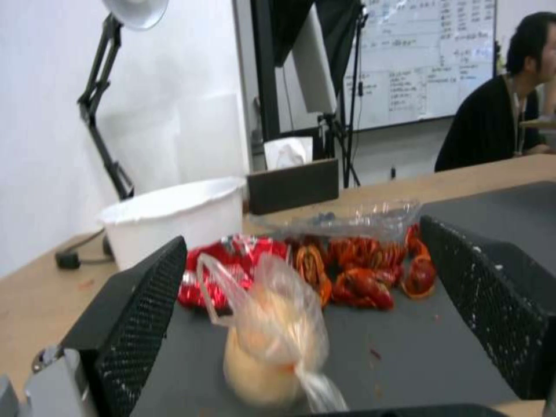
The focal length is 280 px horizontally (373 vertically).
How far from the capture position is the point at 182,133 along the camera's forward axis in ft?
2.316

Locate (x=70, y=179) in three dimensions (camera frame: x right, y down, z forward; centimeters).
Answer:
(-54.2, -6.6, 74.1)

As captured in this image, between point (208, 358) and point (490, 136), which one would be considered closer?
point (208, 358)

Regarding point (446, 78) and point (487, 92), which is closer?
point (487, 92)

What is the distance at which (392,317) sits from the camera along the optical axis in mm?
280

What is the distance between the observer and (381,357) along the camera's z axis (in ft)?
0.777

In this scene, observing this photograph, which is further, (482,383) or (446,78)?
(446,78)

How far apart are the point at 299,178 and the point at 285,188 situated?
1.48 inches

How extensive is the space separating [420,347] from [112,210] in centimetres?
44.8

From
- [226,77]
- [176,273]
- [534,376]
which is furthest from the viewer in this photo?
[226,77]

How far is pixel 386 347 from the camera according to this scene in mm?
245

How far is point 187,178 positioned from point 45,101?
1.244 ft

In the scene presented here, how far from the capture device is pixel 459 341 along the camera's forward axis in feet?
0.783

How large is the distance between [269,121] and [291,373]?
2.476 ft

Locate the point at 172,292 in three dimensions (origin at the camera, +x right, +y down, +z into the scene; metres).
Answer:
(-0.039, 0.022, 0.105)

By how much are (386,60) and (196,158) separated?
2.262 metres

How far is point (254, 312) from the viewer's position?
0.181 m

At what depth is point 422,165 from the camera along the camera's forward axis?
290.8cm

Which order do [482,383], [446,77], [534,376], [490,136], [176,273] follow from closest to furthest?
[534,376] < [176,273] < [482,383] < [490,136] < [446,77]

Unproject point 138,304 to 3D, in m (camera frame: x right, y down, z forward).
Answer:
(-0.040, 0.020, 0.082)

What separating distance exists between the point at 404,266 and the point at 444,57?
2.754 meters

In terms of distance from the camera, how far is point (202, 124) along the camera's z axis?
70.7 centimetres

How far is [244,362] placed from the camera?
208 mm
